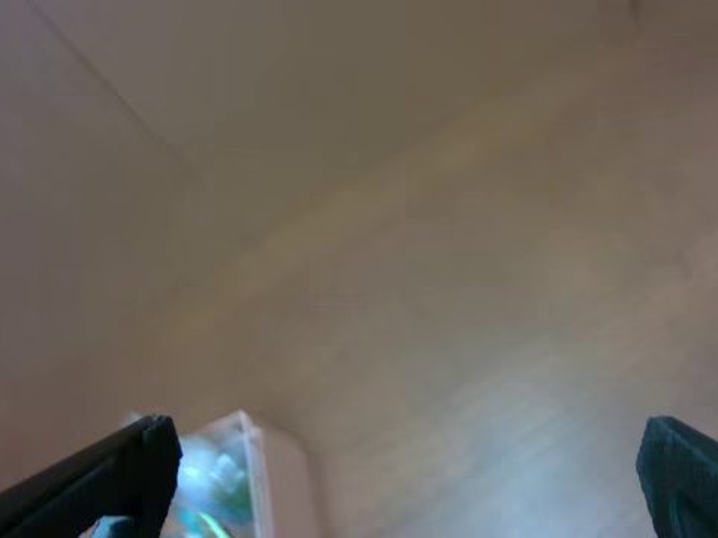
the spot at (99, 459) observed depth = 77 millimeters
camera-to-spot at (495, 212) distance = 583 millimeters
Euclidean the spot at (99, 459)–the spot at (615, 299) = 486 millimeters
camera depth of the spot at (615, 299) = 463 millimeters
depth of the spot at (199, 348) = 666 millimeters
camera range to the spot at (488, 112) = 684 millimeters
nearer item, the spot at (317, 108) vs the spot at (440, 481) = the spot at (440, 481)
